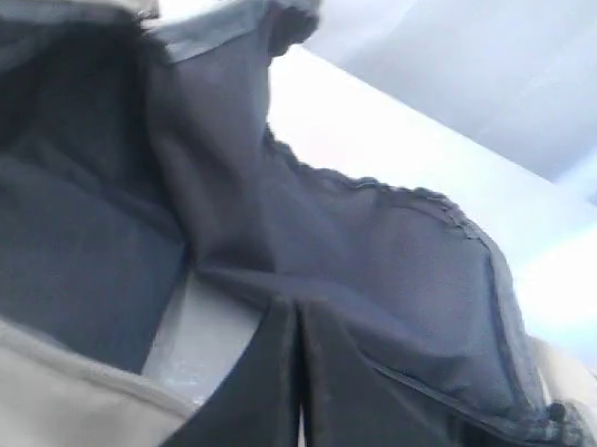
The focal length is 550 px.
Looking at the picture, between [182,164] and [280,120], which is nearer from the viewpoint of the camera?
[182,164]

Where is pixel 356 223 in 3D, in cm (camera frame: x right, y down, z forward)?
(4.1, 0.0, 39.0)

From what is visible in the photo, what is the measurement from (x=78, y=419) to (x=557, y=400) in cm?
28.3

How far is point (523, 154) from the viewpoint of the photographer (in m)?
0.900

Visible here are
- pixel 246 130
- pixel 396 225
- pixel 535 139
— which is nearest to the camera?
pixel 246 130

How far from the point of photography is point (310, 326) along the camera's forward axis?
0.101 metres

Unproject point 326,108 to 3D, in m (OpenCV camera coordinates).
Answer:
(0.031, -0.130, 0.612)

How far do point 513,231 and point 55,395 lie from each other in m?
0.649

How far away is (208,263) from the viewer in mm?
271

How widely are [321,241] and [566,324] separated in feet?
1.381

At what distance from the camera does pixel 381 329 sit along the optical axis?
303 mm

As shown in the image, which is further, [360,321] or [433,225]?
[433,225]

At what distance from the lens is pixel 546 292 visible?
0.654m

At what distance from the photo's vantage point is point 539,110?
82.8cm

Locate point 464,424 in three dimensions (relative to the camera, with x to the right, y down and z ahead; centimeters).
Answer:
(10.0, 12.0, 34.2)

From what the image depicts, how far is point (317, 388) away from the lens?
82 mm

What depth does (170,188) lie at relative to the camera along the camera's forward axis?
0.256m

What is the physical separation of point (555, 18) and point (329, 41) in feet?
0.957

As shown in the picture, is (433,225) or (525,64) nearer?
(433,225)

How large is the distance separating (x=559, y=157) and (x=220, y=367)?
808 millimetres

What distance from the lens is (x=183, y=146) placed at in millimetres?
248

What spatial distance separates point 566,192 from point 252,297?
77.5 cm

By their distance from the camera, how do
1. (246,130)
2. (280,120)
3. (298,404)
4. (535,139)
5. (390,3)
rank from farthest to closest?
(535,139)
(390,3)
(280,120)
(246,130)
(298,404)
